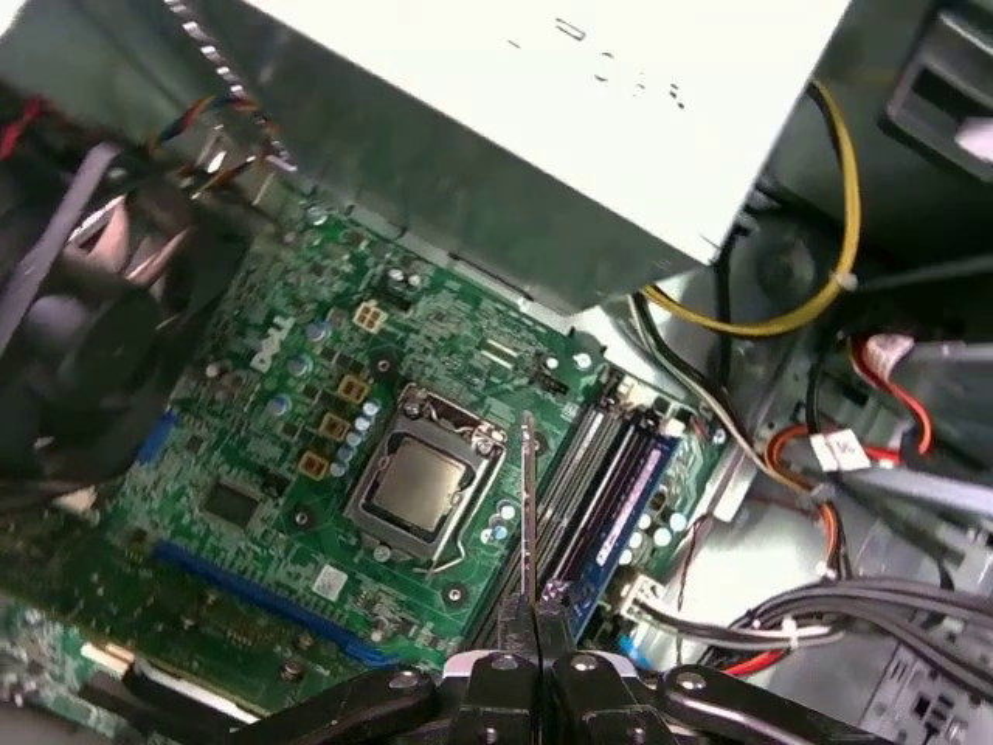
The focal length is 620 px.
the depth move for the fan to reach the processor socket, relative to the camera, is farther
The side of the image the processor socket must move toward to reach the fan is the left.
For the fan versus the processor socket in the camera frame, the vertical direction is up.
